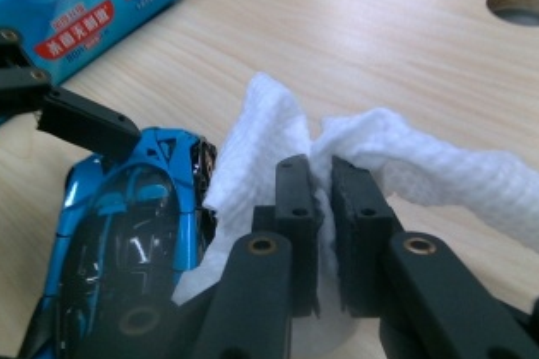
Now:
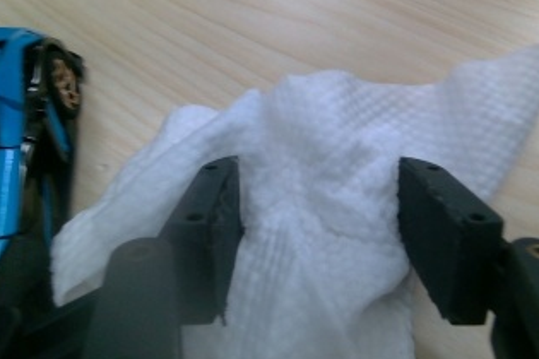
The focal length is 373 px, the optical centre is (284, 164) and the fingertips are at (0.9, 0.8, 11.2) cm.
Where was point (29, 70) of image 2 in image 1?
[195, 162]
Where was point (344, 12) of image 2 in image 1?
[405, 105]
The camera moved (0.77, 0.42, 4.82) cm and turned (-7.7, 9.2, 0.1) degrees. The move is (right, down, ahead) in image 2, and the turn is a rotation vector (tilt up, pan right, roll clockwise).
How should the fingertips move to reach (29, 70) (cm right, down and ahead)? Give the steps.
Match in image 1: (195, 162)
Lens distortion: small
Without the rotation = (195, 162) rotated by (7.7, -9.2, -0.1) degrees = (127, 110)
Parallax in x = 127 − 29 = 98 px
Pixels from centre = 127 − 284 = -157 px
Depth = (focal length × move right − pixels from centre × move ahead) ÷ parallax = (373 × 0.77 − (-157) × 4.82) ÷ 98 = (287.21 − (-756.74)) ÷ 98 = 1043.95 ÷ 98 = 10.7 cm
Right of the camera = (x − centre x) × depth ÷ focal length = (29 − 284) × 10.7 ÷ 373 = -7.3 cm
Down from the camera = (y − centre y) × depth ÷ focal length = (70 − 164) × 10.7 ÷ 373 = -2.7 cm
From the fingertips = (right, down, depth) − fingertips = (-7.3, -2.7, 10.7) − (0.9, 0.8, 11.2) = (-8.2, -3.5, -0.5) cm
If I closed now, would that point be between the fingertips? no
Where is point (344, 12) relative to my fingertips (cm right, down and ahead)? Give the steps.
Match in image 1: (405, 105)
Lens distortion: small
Without the rotation = (405, 105) rotated by (7.7, -9.2, -0.1) degrees = (344, 55)
Parallax in y = 55 − 12 = 43 px
Pixels from centre = 55 − 164 = -109 px
Depth = (focal length × move down − pixels from centre × move ahead) ÷ parallax = (373 × 0.42 − (-109) × 4.82) ÷ 43 = (156.66 − (-525.38)) ÷ 43 = 682.04 ÷ 43 = 15.9 cm
Right of the camera = (x − centre x) × depth ÷ focal length = (344 − 284) × 15.9 ÷ 373 = 2.6 cm
Down from the camera = (y − centre y) × depth ÷ focal length = (12 − 164) × 15.9 ÷ 373 = -6.5 cm
From the fingertips = (right, down, depth) − fingertips = (2.6, -6.5, 15.9) − (0.9, 0.8, 11.2) = (1.7, -7.3, 4.7) cm
If I closed now, would that point be between the fingertips? no
